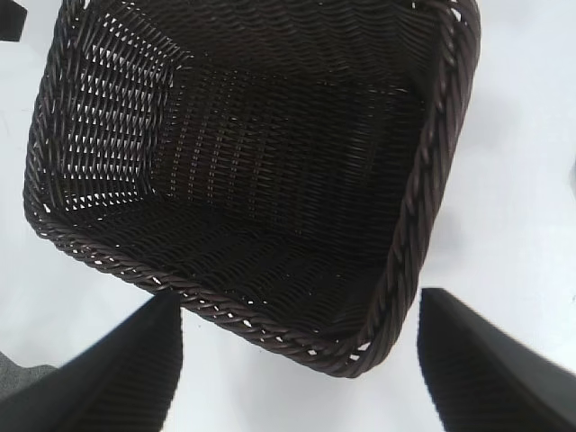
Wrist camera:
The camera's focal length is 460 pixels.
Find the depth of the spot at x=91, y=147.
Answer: approx. 14.4 in
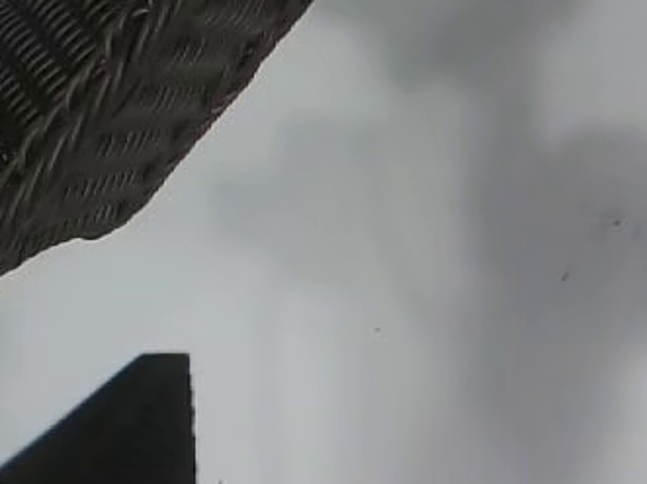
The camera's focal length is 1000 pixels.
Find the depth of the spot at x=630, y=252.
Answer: approx. 11.8 in
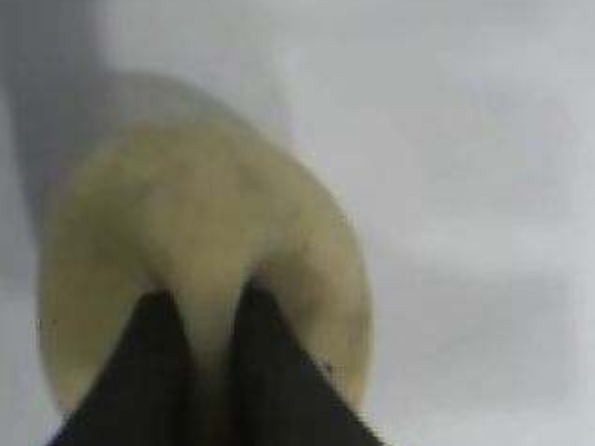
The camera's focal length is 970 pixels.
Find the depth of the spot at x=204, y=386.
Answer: approx. 4.3 in
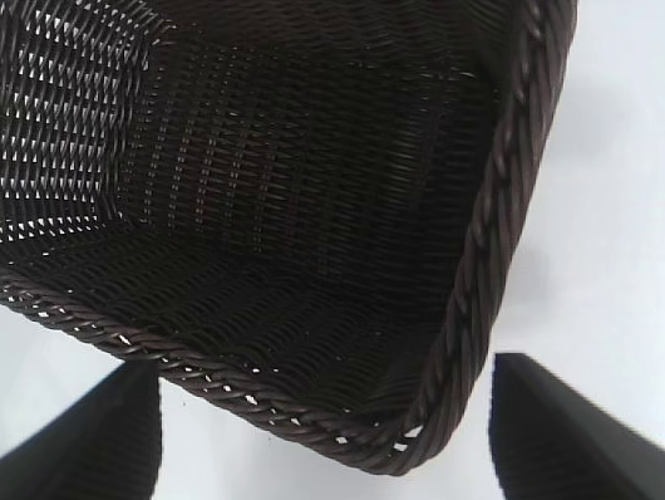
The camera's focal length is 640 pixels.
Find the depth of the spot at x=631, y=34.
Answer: approx. 11.2 in
